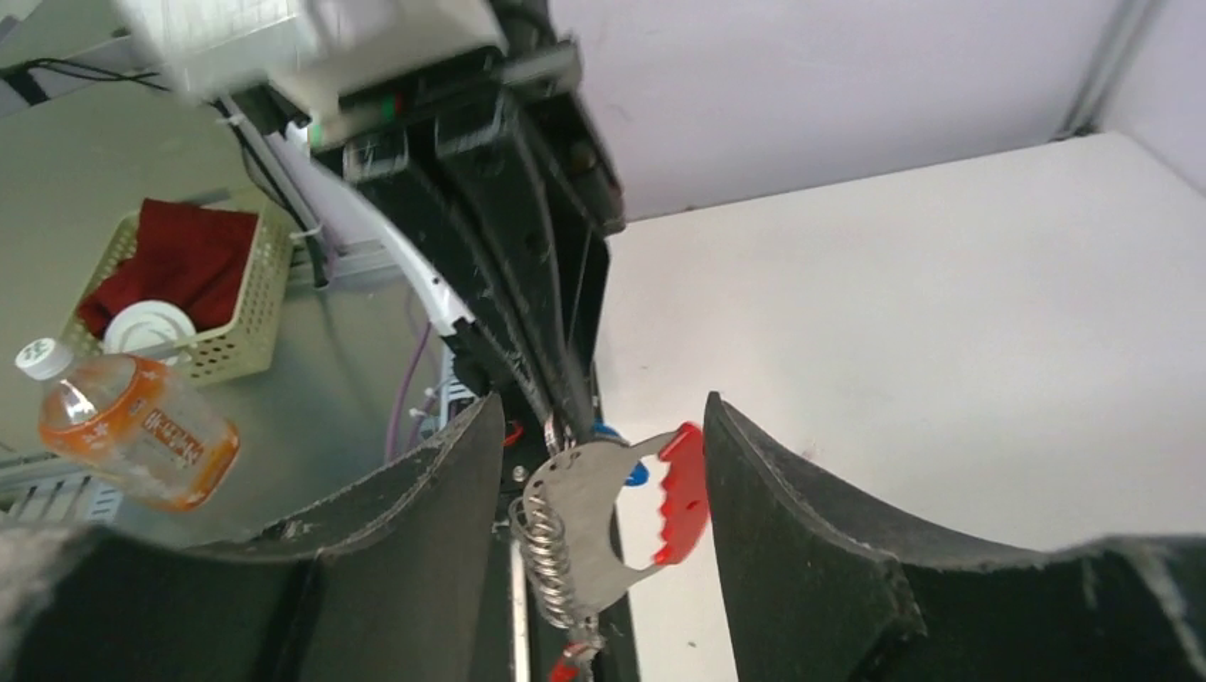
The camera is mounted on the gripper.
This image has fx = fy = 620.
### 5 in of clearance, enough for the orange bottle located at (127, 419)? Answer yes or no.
Yes

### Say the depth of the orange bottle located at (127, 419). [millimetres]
505 mm

